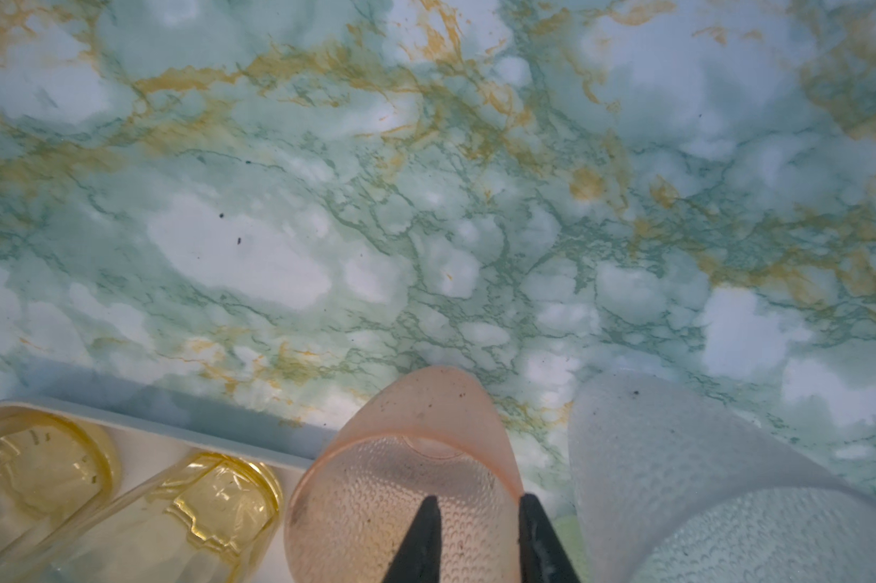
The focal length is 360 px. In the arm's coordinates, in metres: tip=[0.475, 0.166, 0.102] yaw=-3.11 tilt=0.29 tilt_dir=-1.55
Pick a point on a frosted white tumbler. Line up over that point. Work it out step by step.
Frosted white tumbler: pixel (735, 544)
Spot straight below the gripper: (473, 392)
Error right in the image ~ 0.059 m
Error up in the image ~ 0.002 m
Image right, in the arm's axes = (cos(yaw), sin(yaw)) = (cos(-3.11), sin(-3.11)) = (-1.000, -0.032)
Image up, in the arm's axes = (-sin(yaw), cos(yaw)) = (0.032, -1.000)
Move = error right * image right + error up * image up = 0.059 * (-1.000, -0.032) + 0.002 * (0.032, -1.000) = (-0.059, -0.004) m
New position = tip + move = (0.475, 0.166) + (-0.059, -0.004) = (0.416, 0.162) m
Length of the move = sqrt((-0.059)**2 + (-0.004)**2) = 0.059 m
Lined up before moving (within 0.02 m)? 0.059 >= 0.02, so no
